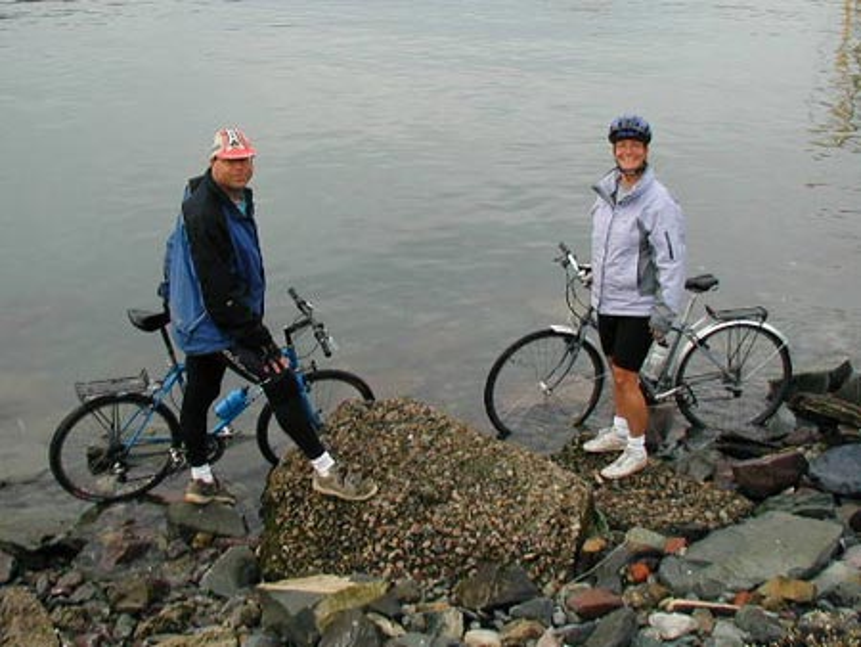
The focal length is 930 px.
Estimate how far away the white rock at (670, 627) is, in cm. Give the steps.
Edges: (648, 625), (698, 625)
Physical size ~ 29.6 cm
Size in the image = 698 - 648 = 50 px
Distance from the camera = focal length * physical size / size in the image = 930 * 29.6 / 50 = 550.6 cm
